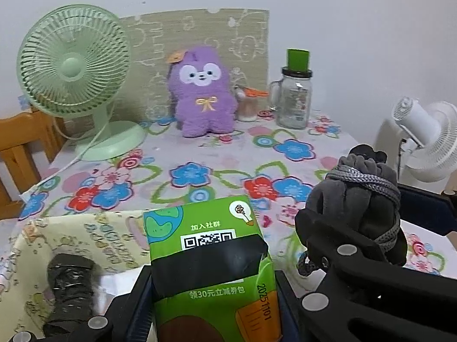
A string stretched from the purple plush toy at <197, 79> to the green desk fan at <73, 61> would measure 271 millimetres.
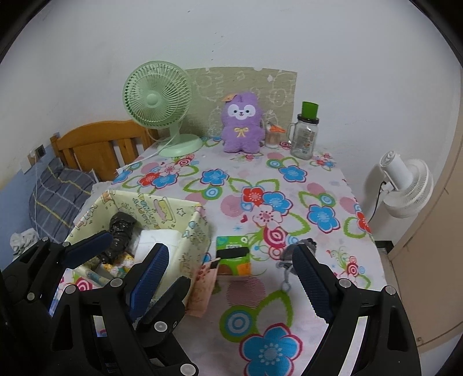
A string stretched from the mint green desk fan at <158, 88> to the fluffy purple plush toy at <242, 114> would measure 273 millimetres.
